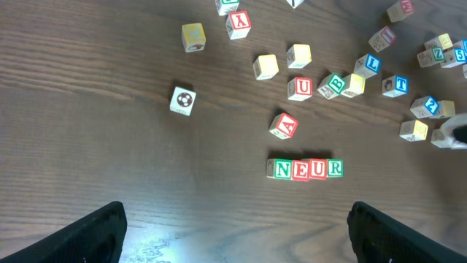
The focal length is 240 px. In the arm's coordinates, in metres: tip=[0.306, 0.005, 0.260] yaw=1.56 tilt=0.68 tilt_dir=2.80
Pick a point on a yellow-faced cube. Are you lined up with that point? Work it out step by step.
Yellow-faced cube: at (193, 36)
Where the gripper would land if lowered straight down: (187, 185)
Offset right in the picture ≈ -0.004 m
Offset up in the picture ≈ 0.220 m
Picture right, in the arm's axes = (cos(yaw), sin(yaw)) = (cos(1.56), sin(1.56)) = (0.011, 1.000)
Picture up, in the arm's axes = (-sin(yaw), cos(yaw)) = (-1.000, 0.011)
Move = offset right * picture right + offset up * picture up = -0.004 * (0.011, 1.000) + 0.220 * (-1.000, 0.011) = (-0.220, -0.002) m
New position = tip + move = (0.306, 0.005) + (-0.220, -0.002) = (0.086, 0.003) m
Distance to move = sqrt((-0.220)^2 + (-0.002)^2) = 0.220 m
Lined up (within 0.02 m)? 0.220 >= 0.02, so no
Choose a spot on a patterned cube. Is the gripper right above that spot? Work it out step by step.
Patterned cube: at (300, 84)
Where the gripper would land if lowered straight down: (187, 185)
Offset right in the picture ≈ 0.172 m
Offset up in the picture ≈ 0.164 m
Picture right, in the arm's axes = (cos(yaw), sin(yaw)) = (cos(1.56), sin(1.56)) = (0.011, 1.000)
Picture up, in the arm's axes = (-sin(yaw), cos(yaw)) = (-1.000, 0.011)
Move = offset right * picture right + offset up * picture up = 0.172 * (0.011, 1.000) + 0.164 * (-1.000, 0.011) = (-0.162, 0.174) m
New position = tip + move = (0.306, 0.005) + (-0.162, 0.174) = (0.144, 0.179) m
Distance to move = sqrt((-0.162)^2 + 0.174^2) = 0.238 m
Lined up (within 0.02 m)? 0.238 >= 0.02, so no
